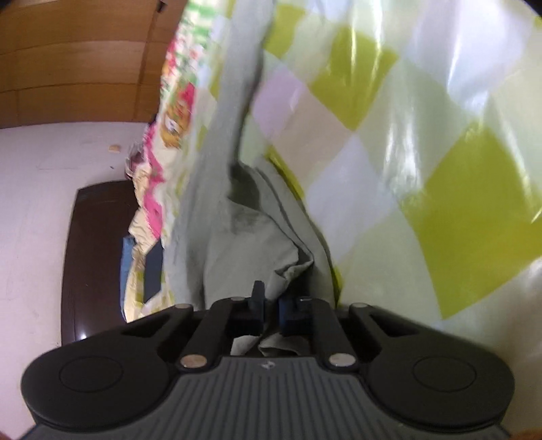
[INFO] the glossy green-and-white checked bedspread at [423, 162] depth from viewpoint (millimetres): 84
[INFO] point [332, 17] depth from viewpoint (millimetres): 120
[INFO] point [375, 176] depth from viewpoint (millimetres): 110
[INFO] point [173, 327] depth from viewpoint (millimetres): 72
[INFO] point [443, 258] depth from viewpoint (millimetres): 77
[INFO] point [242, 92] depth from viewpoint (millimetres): 242
